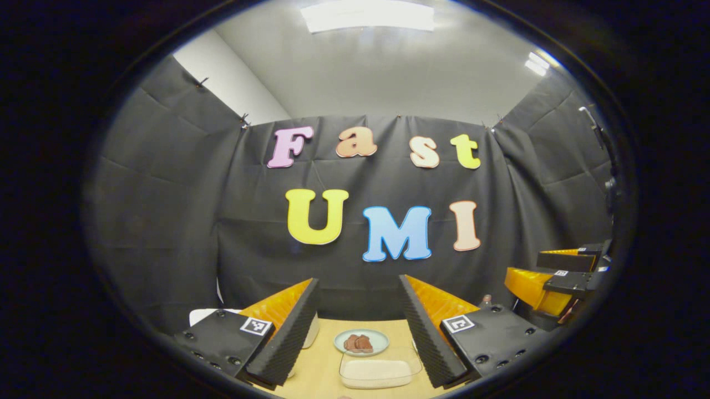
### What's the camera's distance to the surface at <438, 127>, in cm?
about 103.3cm

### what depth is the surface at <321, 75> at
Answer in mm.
about 1738mm

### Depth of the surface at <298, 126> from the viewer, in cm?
about 115.8cm

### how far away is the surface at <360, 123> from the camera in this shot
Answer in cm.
about 111.5cm

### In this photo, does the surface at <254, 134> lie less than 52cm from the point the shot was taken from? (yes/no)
no

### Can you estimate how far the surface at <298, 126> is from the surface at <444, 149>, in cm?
about 103.6cm

